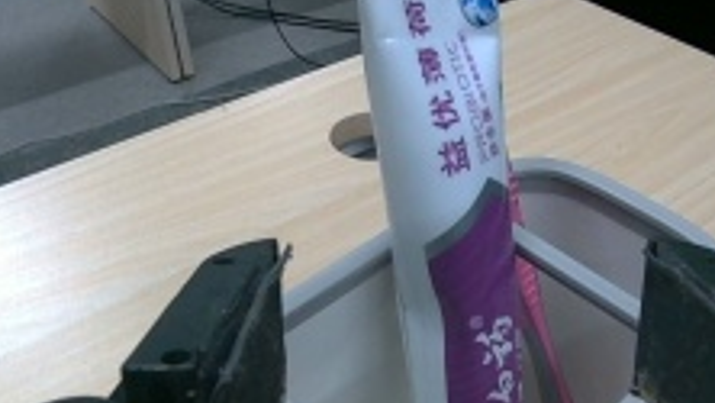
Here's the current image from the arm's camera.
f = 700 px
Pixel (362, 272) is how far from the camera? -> Approx. 18 centimetres.
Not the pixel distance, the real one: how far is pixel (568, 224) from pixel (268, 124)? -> Approx. 26 centimetres.
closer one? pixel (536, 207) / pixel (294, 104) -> Pixel (536, 207).
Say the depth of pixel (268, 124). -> Approx. 43 centimetres.
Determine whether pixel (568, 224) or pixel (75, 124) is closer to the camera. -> Pixel (568, 224).
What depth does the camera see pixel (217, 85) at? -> Approx. 169 centimetres.
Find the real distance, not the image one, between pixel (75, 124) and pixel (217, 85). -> Approx. 32 centimetres.
